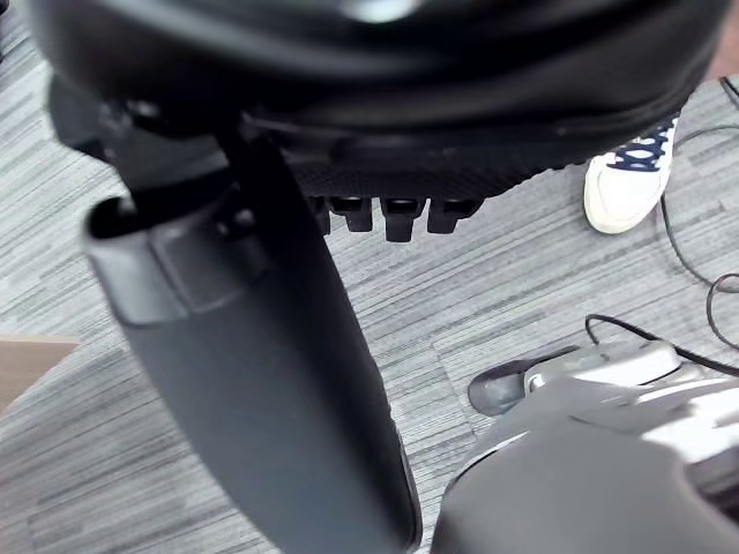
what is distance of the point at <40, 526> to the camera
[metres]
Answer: 0.72 metres
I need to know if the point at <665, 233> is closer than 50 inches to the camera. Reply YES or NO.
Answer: YES
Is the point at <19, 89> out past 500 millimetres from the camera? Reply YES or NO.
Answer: YES
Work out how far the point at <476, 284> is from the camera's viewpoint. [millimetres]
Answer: 578 millimetres
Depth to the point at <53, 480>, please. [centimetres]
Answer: 73 centimetres
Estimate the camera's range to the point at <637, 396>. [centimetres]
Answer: 15 centimetres
